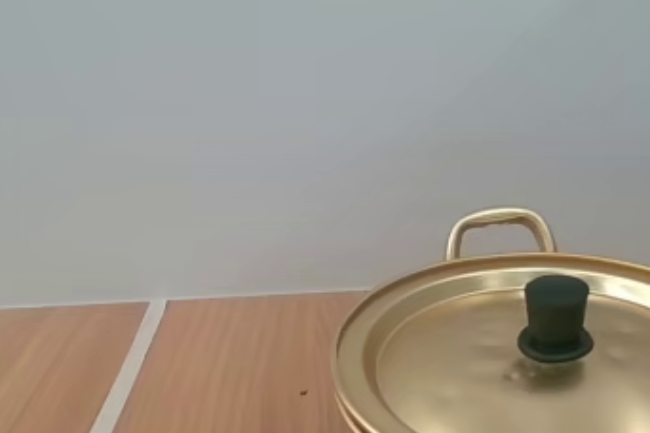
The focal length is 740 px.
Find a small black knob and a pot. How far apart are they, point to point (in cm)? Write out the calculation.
Small black knob: at (554, 335), depth: about 26.7 cm
Pot: at (571, 416), depth: about 24.5 cm
Offset across the image: about 2.7 cm
Depth offset = 26.7 - 24.5 = 2.2 cm
Total distance = sqrt(offset across the image^2 + depth offset^2) = sqrt(2.7^2 + 2.2^2) = 3.5 cm
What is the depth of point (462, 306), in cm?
32.6
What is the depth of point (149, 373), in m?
0.427
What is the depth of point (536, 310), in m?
0.266
